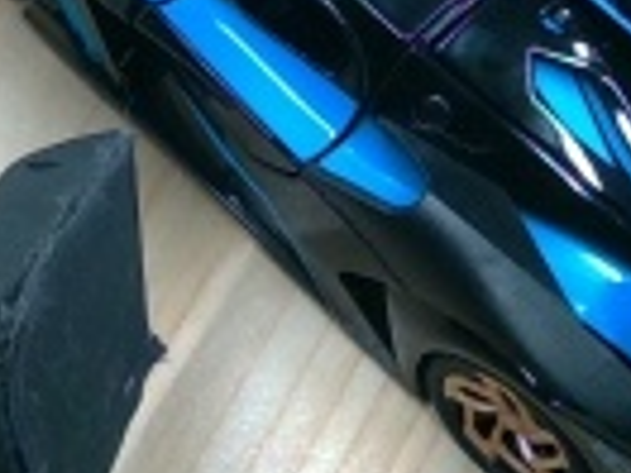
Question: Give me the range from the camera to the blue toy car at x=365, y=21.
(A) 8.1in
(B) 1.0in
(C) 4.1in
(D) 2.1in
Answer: (C) 4.1in

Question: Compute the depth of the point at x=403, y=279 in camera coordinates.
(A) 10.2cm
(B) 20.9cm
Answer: (A) 10.2cm

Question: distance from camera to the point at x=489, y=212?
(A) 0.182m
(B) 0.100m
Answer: (B) 0.100m

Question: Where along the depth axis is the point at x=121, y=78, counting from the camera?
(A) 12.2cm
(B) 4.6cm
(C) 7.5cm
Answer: (A) 12.2cm

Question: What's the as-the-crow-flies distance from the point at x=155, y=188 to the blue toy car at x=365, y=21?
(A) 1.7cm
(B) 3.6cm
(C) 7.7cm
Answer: (B) 3.6cm

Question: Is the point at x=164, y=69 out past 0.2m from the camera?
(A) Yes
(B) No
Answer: (B) No

